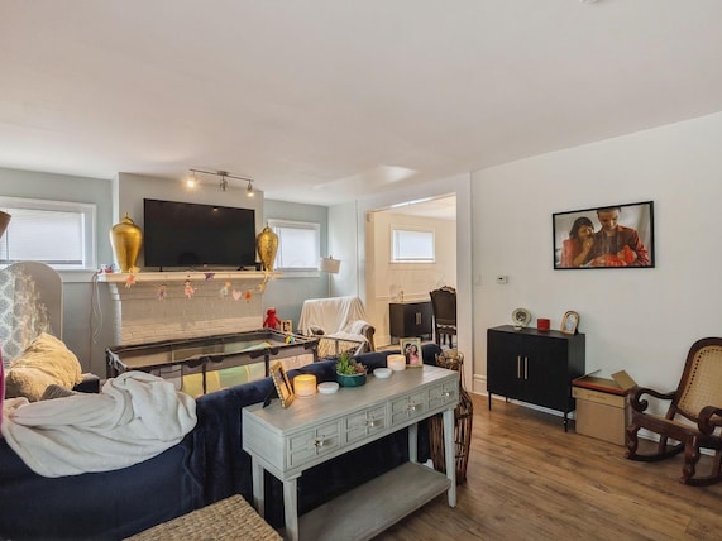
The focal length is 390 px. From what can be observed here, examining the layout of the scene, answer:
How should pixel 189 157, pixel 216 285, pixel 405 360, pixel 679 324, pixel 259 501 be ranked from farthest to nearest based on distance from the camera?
pixel 216 285
pixel 189 157
pixel 679 324
pixel 405 360
pixel 259 501

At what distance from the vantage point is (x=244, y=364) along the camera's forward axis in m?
3.38

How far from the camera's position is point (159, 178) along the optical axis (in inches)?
168

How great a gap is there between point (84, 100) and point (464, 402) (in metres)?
2.93

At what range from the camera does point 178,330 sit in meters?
4.36

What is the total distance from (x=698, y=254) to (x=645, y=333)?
676 mm

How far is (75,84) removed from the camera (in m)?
2.15

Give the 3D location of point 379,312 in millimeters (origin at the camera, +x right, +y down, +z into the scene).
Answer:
(319, 712, 6559)

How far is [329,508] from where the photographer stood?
1.91m

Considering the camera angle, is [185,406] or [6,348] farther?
[6,348]

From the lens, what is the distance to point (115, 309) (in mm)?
4182

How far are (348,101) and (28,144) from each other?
268 cm

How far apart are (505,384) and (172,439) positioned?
9.41ft

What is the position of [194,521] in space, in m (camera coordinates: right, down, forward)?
(-0.59, 0.88, 1.38)

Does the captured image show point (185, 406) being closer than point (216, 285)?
Yes

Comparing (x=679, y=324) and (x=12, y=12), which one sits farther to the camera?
(x=679, y=324)

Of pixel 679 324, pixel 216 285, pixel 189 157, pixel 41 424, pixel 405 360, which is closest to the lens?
pixel 41 424

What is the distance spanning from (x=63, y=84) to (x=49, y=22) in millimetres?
632

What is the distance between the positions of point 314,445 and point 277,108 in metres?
2.00

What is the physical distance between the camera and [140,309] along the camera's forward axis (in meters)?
4.14

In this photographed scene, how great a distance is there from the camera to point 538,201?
11.8 ft

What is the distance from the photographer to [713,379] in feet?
8.60

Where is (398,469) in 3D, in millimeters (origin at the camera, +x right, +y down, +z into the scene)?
(221, 1158, 2267)
